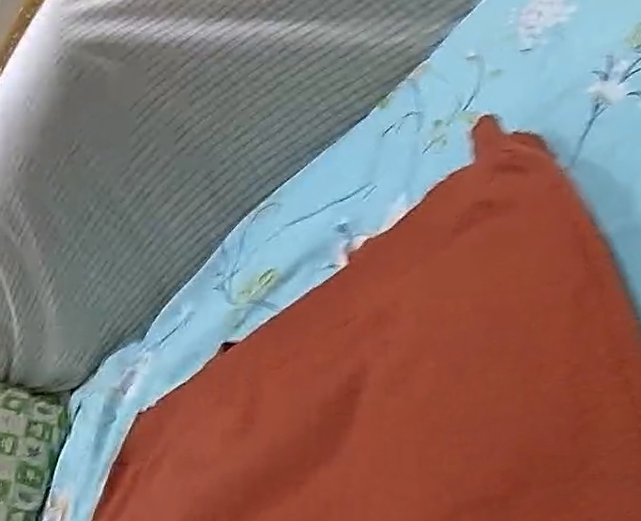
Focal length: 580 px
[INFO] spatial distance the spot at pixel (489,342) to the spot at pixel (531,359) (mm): 25
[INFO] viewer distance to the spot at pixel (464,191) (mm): 300
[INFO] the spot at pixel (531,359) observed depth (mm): 185
